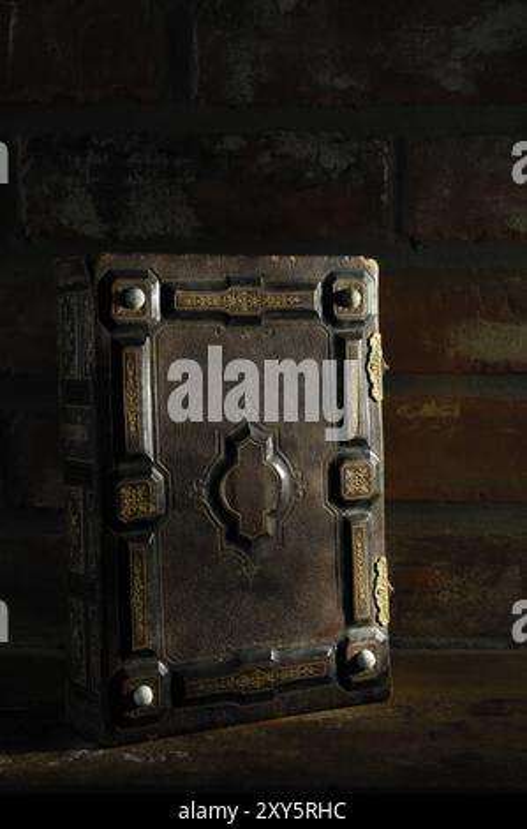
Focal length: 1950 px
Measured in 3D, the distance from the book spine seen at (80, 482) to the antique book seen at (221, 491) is 2.8 inches.
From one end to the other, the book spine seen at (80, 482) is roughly 9.2 inches.
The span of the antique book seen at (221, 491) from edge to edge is 6.3 inches.
